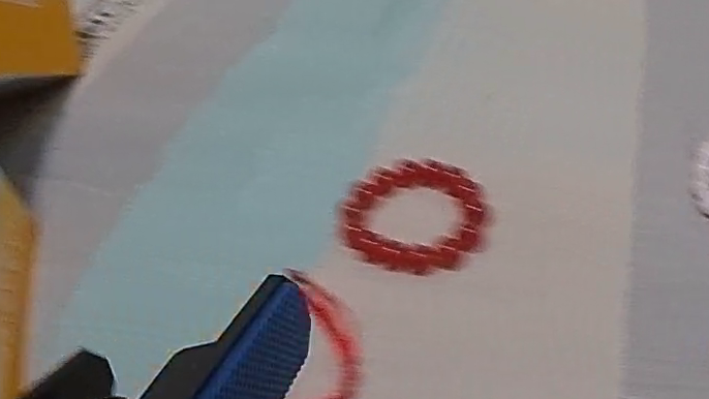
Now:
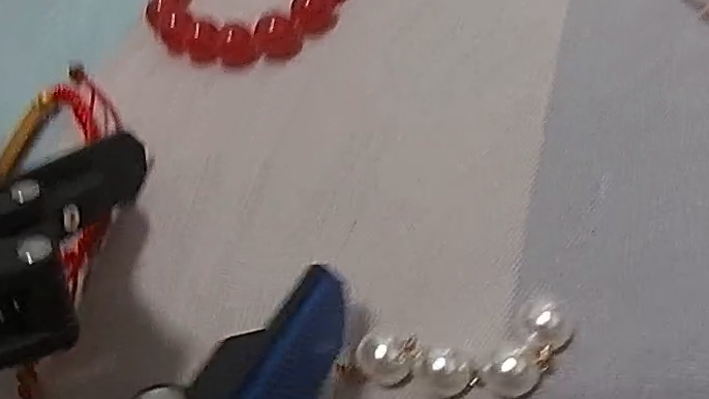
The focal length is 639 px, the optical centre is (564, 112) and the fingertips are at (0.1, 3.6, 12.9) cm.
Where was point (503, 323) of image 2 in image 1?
out of view
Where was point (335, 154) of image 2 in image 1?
[503, 330]
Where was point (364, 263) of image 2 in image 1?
[529, 391]
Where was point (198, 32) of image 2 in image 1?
[386, 248]
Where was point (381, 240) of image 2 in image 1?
[538, 377]
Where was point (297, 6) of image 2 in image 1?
[455, 231]
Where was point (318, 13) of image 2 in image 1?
[473, 236]
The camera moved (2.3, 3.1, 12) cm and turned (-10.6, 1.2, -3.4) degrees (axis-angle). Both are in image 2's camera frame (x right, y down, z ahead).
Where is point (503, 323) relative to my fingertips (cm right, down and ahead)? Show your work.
Match in image 1: out of view, so can't triangulate
Depth ≈ 13.0 cm
Right of the camera ≈ -1.3 cm
Down from the camera ≈ 4.5 cm
From the fingertips = (right, down, depth) − fingertips = (-1.3, 4.5, 13.0) − (0.1, 3.6, 12.9) = (-1.4, 0.9, 0.1) cm
Between the fingers? yes
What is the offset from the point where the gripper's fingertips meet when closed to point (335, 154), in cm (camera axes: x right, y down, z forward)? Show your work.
Match in image 1: (503, 330)
Lens distortion: small
Without the rotation = (503, 330) rotated by (10.6, -1.2, 3.4) degrees = (483, 201)
Parallax in x = 483 − 335 = 148 px
Pixels from centre = 483 − 564 = -81 px
Depth = (focal length × move right − pixels from centre × move ahead) ÷ parallax = (639 × 2.3 − (-81) × 12) ÷ 148 = (1469.7 − (-972)) ÷ 148 = 2441.7 ÷ 148 = 16.5 cm
Right of the camera ≈ -6.2 cm
Down from the camera ≈ 1.1 cm
From the fingertips = (right, down, depth) − fingertips = (-6.2, 1.1, 16.5) − (0.1, 3.6, 12.9) = (-6.3, -2.5, 3.6) cm
Between the fingers? no
